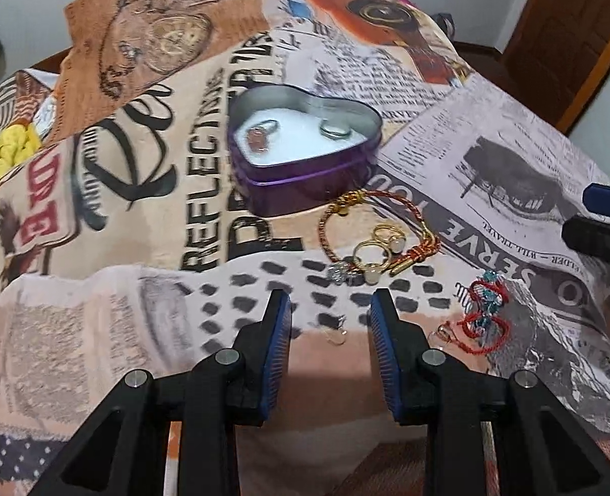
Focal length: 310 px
pixel (x=473, y=345) camera range = 4.6 inches.
distance camera to pixel (x=369, y=32) = 18.6 inches.
pixel (x=305, y=298) depth from viewpoint = 5.4 inches.
pixel (x=88, y=150) distance from viewpoint = 7.7 inches.
nearest to cam (pixel (x=192, y=31)|pixel (x=357, y=232)) = Pixel (x=357, y=232).
